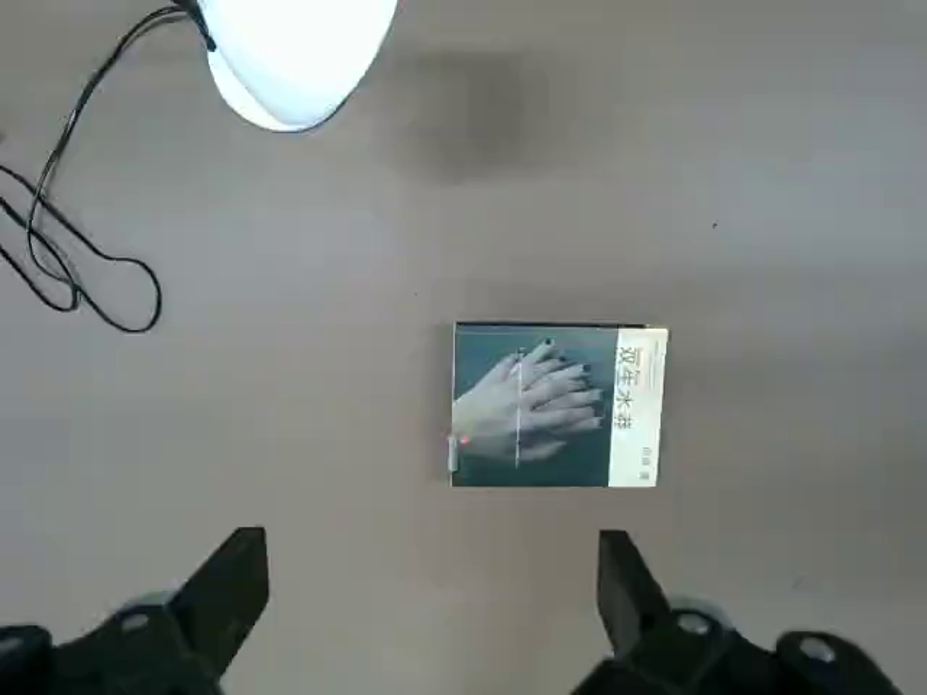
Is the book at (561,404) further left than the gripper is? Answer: no
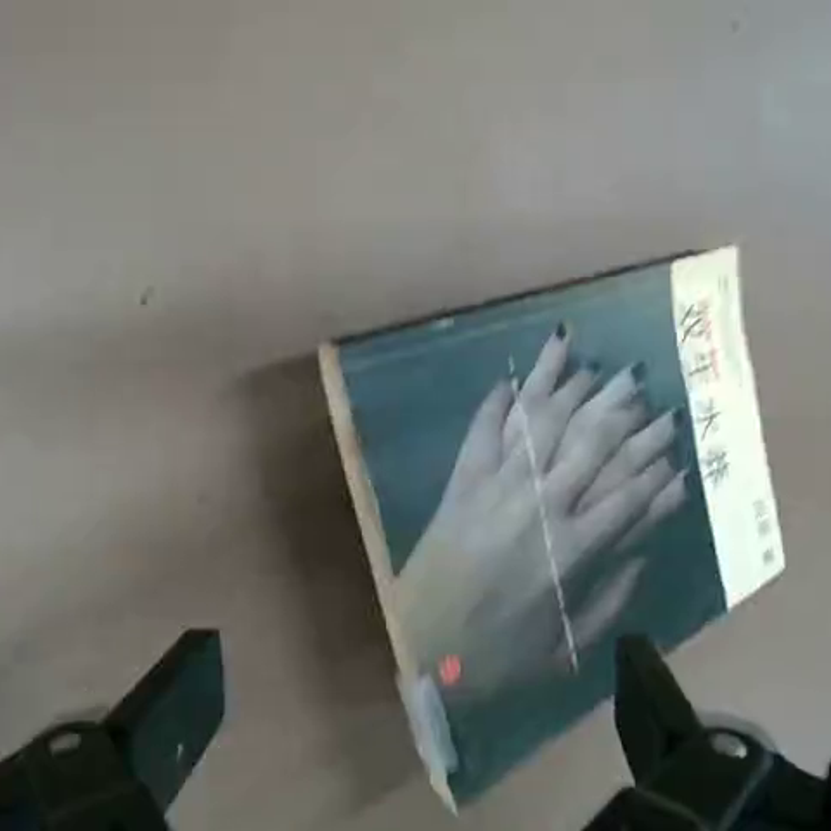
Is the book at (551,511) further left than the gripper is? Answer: no
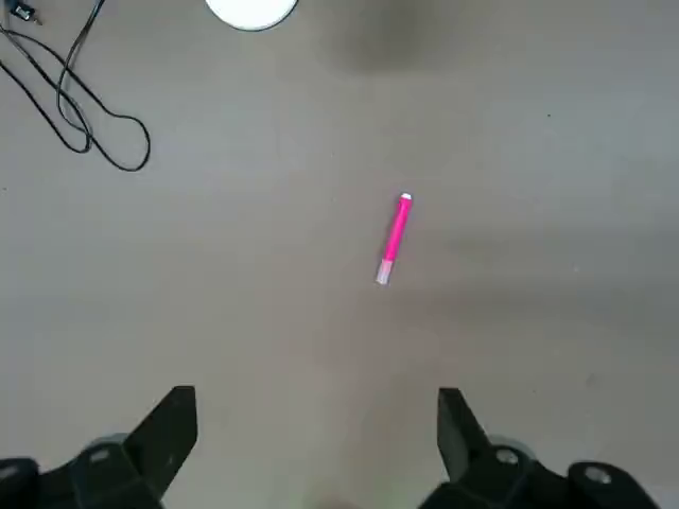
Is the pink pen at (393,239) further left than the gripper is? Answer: no
